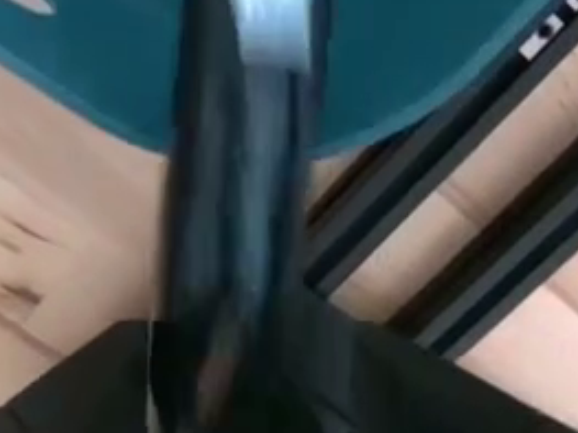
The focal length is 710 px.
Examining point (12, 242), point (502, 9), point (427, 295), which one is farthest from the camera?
point (427, 295)

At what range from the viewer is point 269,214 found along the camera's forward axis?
108 millimetres

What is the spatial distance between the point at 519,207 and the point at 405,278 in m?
0.05

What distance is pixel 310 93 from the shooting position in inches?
4.26

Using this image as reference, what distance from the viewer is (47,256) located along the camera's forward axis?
25.3 cm

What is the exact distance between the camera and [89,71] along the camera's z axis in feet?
0.40

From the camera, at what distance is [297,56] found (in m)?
0.10

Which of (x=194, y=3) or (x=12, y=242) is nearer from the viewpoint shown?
(x=194, y=3)

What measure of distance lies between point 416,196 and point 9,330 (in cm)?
15.8

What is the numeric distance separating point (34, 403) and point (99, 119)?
0.184 feet

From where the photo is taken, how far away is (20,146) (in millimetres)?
236

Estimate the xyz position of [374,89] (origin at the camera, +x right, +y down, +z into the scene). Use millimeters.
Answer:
(15, -23, 131)

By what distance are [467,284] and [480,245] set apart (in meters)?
0.02

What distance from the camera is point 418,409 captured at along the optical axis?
3.28 inches

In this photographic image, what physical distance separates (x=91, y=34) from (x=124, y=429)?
7.9 centimetres

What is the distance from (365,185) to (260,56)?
0.14m

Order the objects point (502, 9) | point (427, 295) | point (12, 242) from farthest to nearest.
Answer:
point (427, 295), point (12, 242), point (502, 9)

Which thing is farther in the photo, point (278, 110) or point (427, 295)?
point (427, 295)

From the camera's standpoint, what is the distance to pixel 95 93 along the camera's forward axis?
117 mm

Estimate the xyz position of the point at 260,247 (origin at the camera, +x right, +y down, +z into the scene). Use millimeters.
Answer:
(-5, 5, 109)

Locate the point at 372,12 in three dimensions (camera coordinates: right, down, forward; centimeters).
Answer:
(1.7, -4.2, 15.3)

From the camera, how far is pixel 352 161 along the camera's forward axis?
10.01 inches

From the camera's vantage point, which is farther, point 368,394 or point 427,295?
point 427,295
